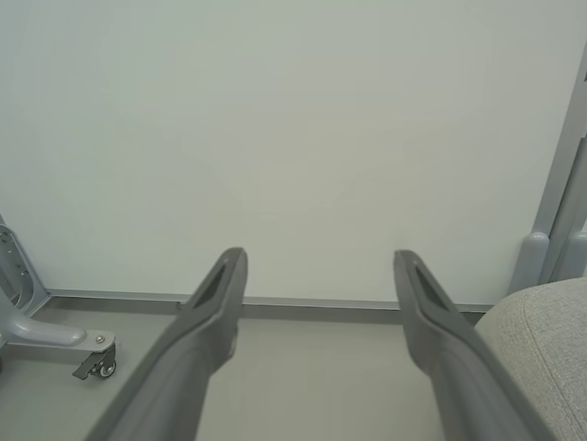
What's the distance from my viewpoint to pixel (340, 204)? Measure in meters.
0.579
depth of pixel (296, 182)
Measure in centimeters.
57.1
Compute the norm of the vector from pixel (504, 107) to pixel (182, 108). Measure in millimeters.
445
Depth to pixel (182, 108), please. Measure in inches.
21.2
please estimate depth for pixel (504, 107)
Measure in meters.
0.475
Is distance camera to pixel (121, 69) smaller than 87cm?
Yes
